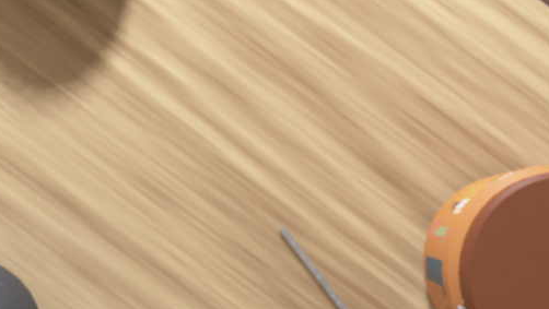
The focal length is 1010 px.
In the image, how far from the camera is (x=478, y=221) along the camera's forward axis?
35.6 cm

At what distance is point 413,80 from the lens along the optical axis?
468 millimetres

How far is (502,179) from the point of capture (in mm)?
374

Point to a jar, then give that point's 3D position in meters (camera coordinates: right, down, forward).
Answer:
[547, 270], at (0.096, 0.041, 0.352)

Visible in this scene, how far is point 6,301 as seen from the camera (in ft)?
1.37

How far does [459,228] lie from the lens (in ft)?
1.22

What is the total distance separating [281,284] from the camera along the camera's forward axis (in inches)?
18.27
